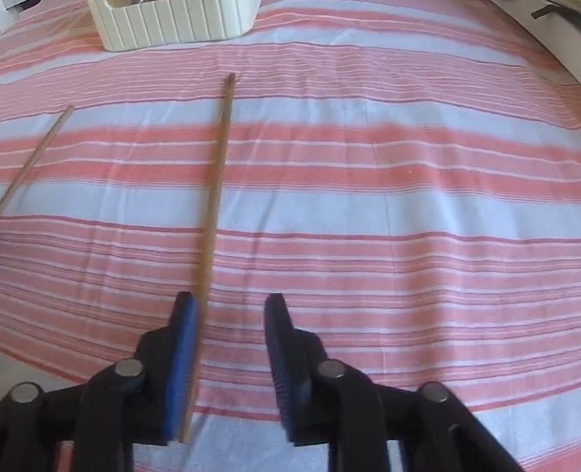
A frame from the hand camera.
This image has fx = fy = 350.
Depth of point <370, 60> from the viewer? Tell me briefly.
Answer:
Measured from the camera, point <370, 60> is 24.2 cm away.
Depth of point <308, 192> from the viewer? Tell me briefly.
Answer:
Measured from the camera, point <308, 192> is 17.3 cm away.
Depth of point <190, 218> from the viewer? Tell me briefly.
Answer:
Measured from the camera, point <190, 218> is 16.3 cm away.
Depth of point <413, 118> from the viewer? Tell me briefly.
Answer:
Measured from the camera, point <413, 118> is 20.3 cm away.
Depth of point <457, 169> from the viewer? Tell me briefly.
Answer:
Measured from the camera, point <457, 169> is 18.1 cm away.
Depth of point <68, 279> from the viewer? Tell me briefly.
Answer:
Measured from the camera, point <68, 279> is 14.2 cm away.
